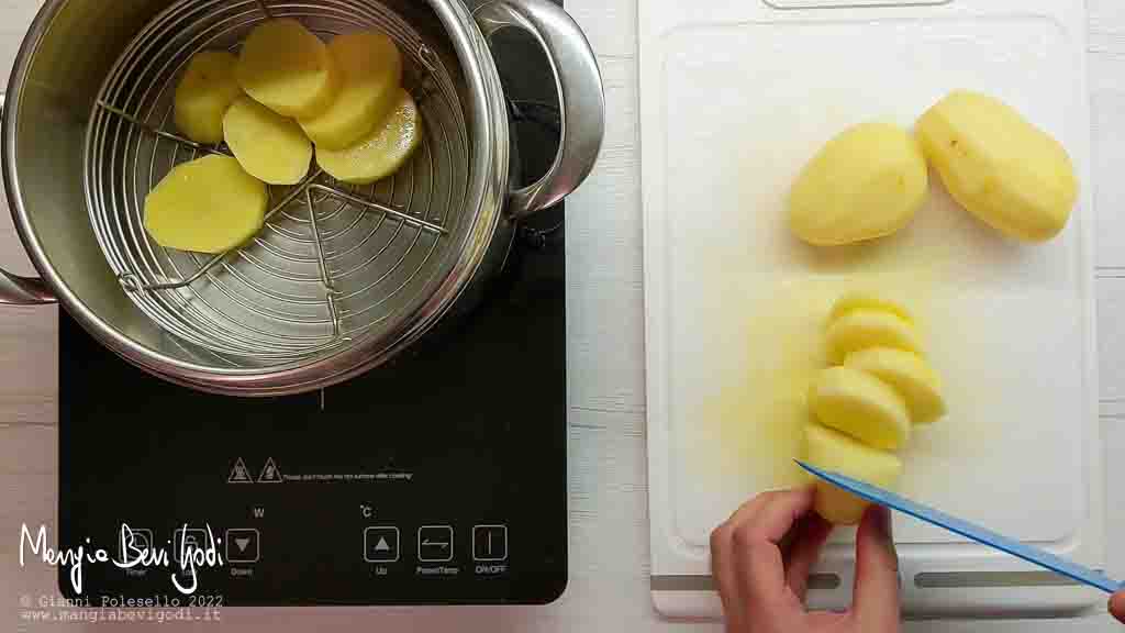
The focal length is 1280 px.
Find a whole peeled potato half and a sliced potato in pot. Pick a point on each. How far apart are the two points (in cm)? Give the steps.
Whole peeled potato half: at (999, 165), depth ≈ 69.9 cm
Sliced potato in pot: at (205, 207), depth ≈ 69.9 cm
Offset in the image plane ≈ 43.4 cm
Depth offset = 69.9 - 69.9 = 0.0 cm
Total distance = √(offset in the image plane² + depth offset²) = √(43.4² + 0.0²) = 43.4 cm
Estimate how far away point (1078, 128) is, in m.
0.748
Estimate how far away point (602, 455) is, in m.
0.766
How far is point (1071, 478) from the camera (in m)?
0.740
